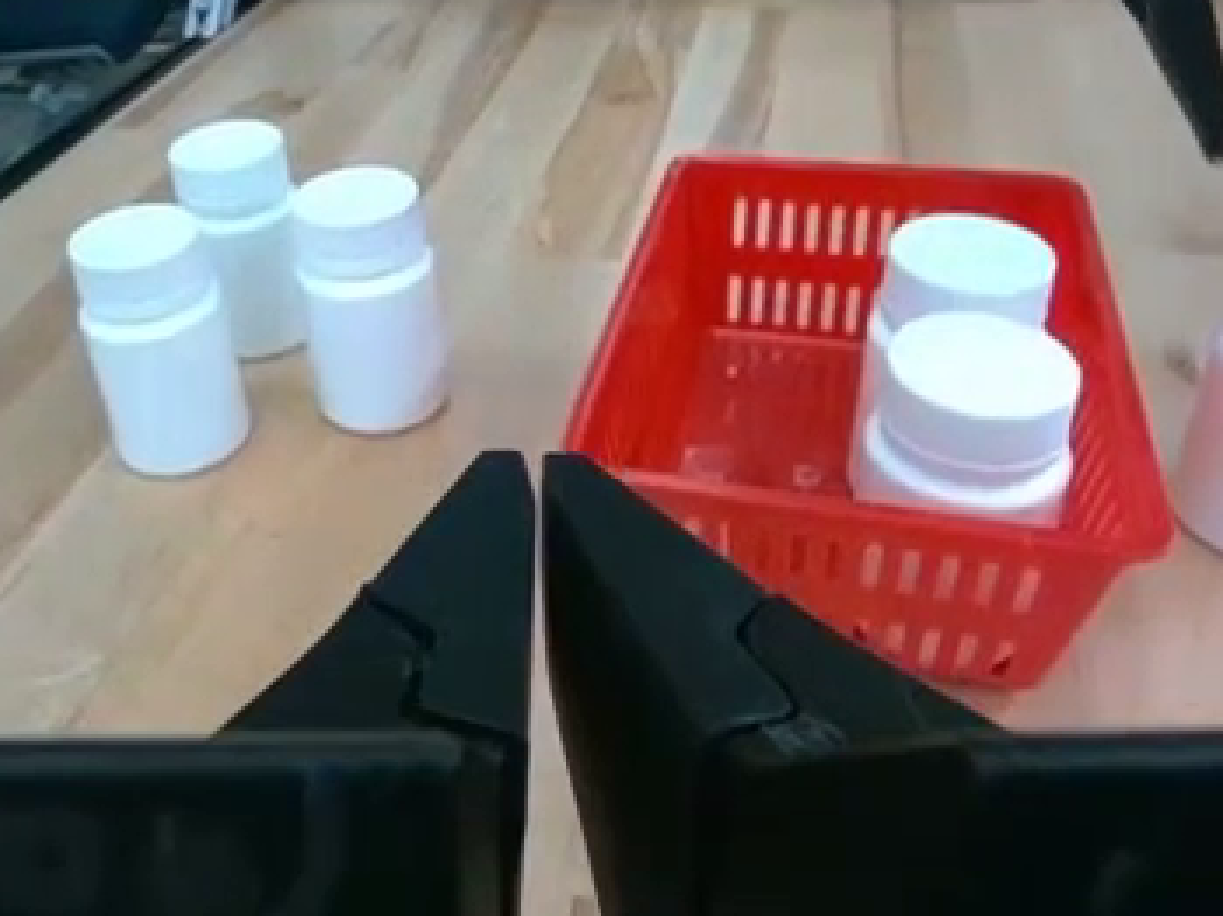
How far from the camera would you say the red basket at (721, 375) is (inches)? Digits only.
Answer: 13.6
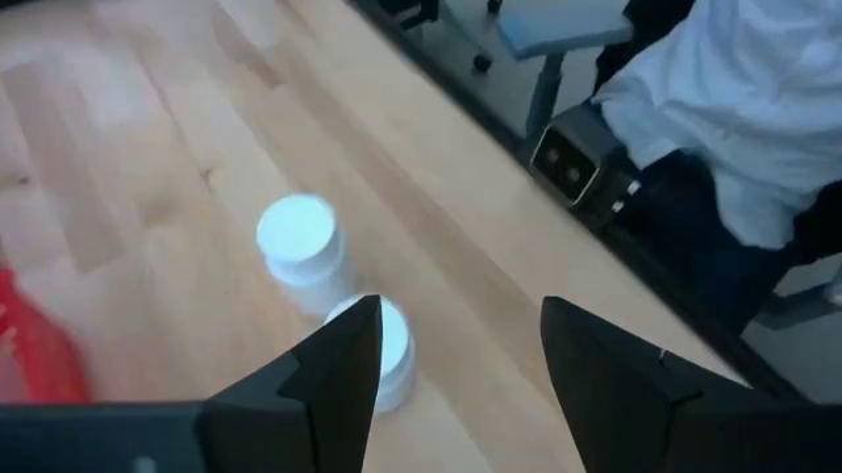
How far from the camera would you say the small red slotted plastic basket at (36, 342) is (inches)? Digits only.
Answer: 7.4
